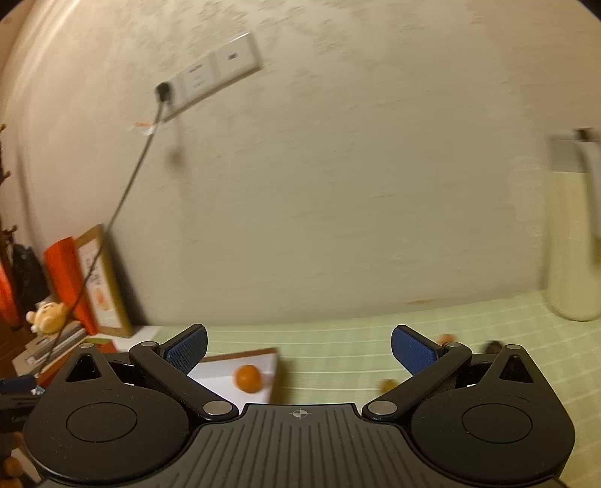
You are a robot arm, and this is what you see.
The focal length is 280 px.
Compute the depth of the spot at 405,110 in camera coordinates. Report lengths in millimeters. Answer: 372 millimetres.
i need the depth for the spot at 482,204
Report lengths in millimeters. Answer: 380 millimetres.
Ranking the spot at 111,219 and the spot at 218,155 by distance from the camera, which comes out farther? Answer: The spot at 111,219.
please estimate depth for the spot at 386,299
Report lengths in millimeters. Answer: 498 millimetres.
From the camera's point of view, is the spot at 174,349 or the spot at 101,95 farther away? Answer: The spot at 101,95.
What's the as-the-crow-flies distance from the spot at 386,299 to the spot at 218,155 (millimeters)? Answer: 420 millimetres.
